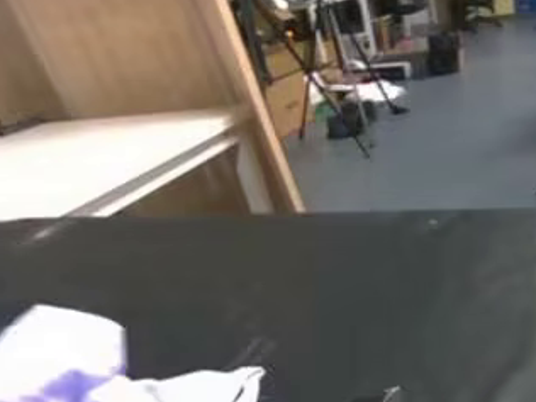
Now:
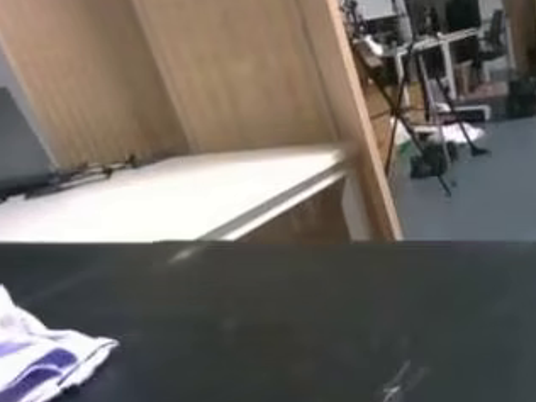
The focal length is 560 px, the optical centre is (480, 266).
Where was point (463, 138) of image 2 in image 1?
[381, 96]
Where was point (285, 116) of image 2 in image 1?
[173, 77]
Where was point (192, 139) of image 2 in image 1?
[67, 103]
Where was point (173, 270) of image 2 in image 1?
[34, 251]
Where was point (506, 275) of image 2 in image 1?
[369, 246]
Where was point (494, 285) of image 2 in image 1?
[356, 257]
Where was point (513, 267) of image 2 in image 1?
[377, 237]
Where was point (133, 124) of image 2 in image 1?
out of view
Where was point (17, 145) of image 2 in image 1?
out of view
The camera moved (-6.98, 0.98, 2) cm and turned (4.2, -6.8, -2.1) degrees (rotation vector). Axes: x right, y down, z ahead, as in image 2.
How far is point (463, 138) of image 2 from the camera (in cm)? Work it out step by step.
Same point in image 1: (381, 96)
Lens distortion: small
With the camera's turn undone = (381, 96) rotated by (-4.2, 6.8, 2.1) degrees = (455, 140)
Shift in x = 455 - 463 = -8 px, too small to triangulate
Estimated depth ≈ 435.1 cm
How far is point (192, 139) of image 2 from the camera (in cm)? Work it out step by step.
Same point in image 1: (67, 103)
Lens distortion: too large to triangulate
Estimated depth ≈ 171.2 cm
